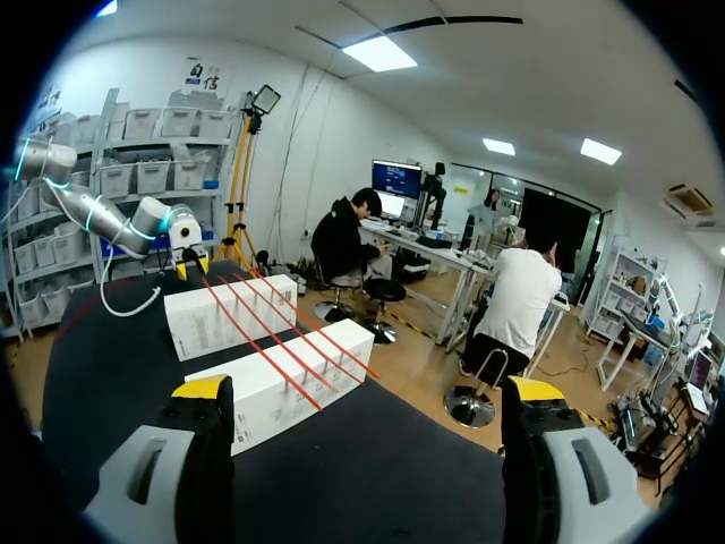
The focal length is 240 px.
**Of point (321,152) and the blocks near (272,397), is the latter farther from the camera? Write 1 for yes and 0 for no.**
0

